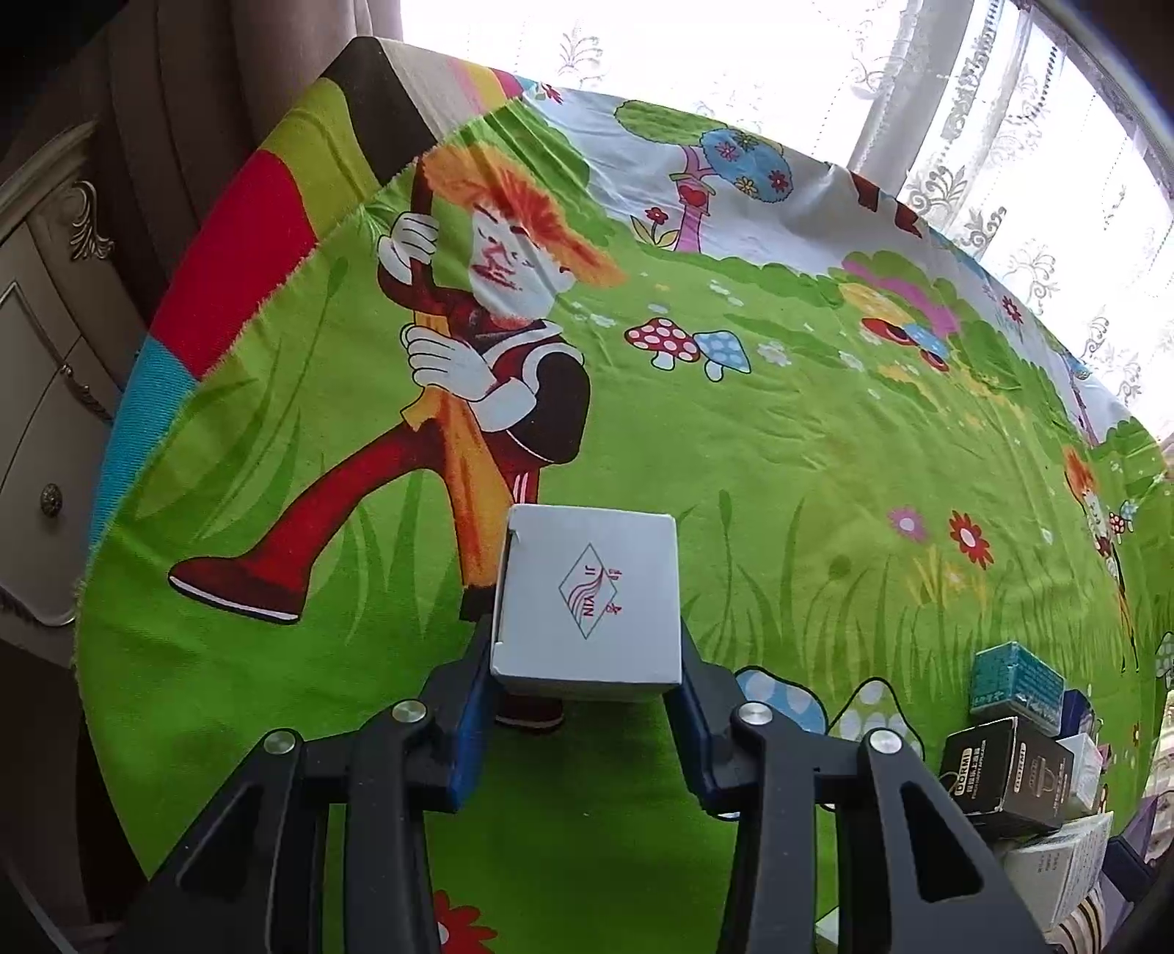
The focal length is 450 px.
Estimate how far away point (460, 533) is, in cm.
14.2
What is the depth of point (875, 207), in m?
0.309
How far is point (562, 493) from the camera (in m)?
0.161
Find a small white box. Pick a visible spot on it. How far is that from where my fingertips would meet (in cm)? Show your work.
Where the fingertips would meet: pixel (578, 625), depth ~ 13.1 cm
Small white box: pixel (588, 588), depth ~ 9.6 cm
Forward = object depth - fingertip depth = 9.6 - 13.1 = -3.5 cm
Right of the fingertips ~ 0.2 cm
Down from the fingertips ~ -1.7 cm
Distance = sqrt(forward**2 + right**2 + down**2) = sqrt((-3.5)**2 + 0.2**2 + (-1.7)**2) = 3.9 cm
